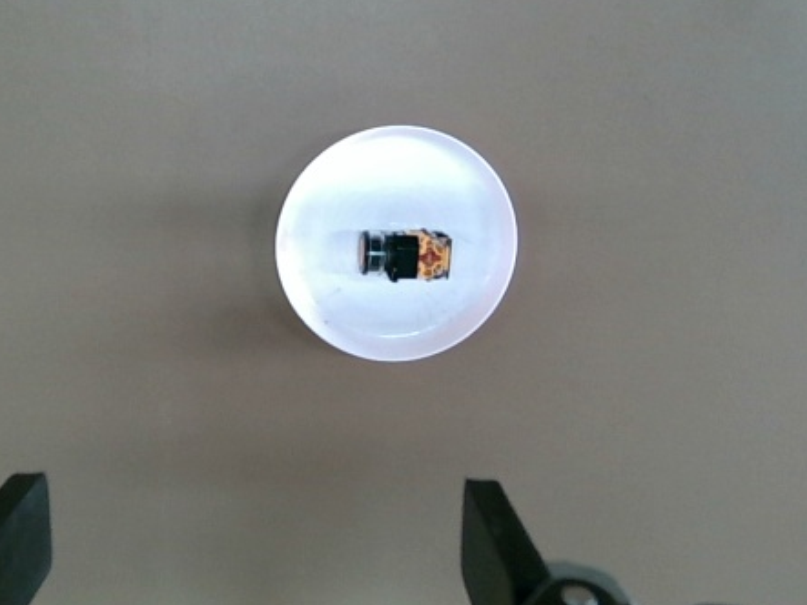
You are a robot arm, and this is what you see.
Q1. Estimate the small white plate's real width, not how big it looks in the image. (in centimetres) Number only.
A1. 18.5

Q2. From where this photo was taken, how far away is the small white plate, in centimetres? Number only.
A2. 54.7

